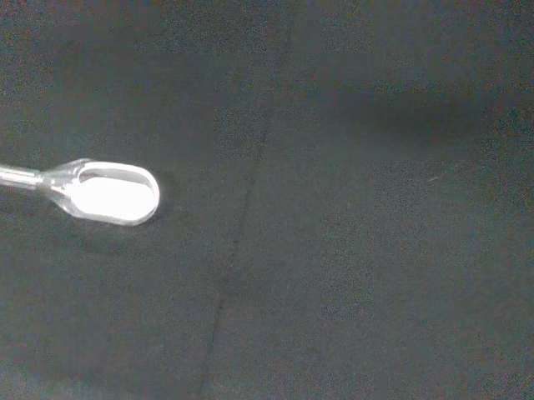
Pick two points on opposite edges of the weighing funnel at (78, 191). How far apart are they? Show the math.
True size: about 3.7 cm
Edges: (74, 217), (84, 158)
Apparent size = sqrt((84 - 74)^2 + (217 - 158)^2) = 60 px
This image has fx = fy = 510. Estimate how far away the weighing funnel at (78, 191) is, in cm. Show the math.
Distance from the camera = focal length * true size / apparent size = 510 * 3.7 / 60 = 31.4 cm
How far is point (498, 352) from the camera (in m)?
0.296
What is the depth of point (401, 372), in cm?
28.7
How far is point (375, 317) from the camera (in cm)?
30.0
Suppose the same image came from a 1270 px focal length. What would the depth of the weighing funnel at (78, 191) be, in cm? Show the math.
Distance from the camera = focal length * true size / apparent size = 1270 * 3.7 / 60 = 78.3 cm
